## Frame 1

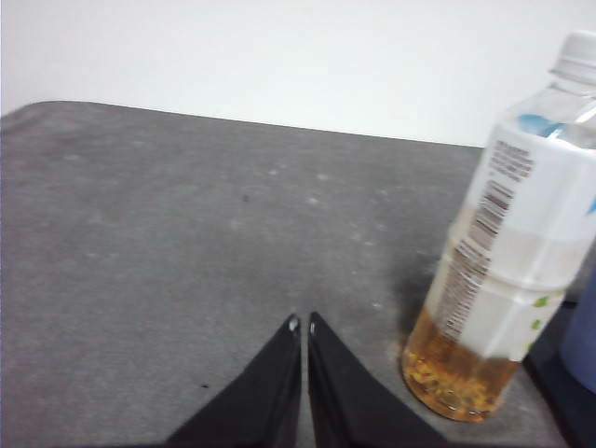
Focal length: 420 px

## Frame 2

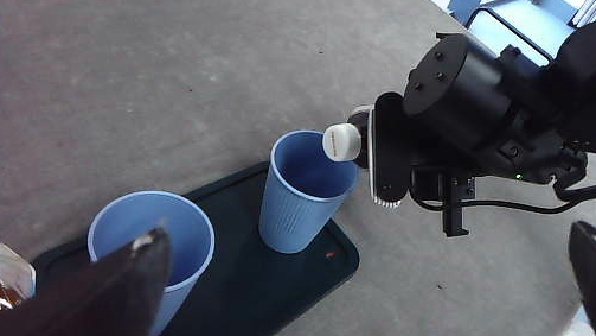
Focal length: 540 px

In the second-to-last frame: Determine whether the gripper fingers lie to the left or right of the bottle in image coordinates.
Left
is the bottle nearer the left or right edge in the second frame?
Left
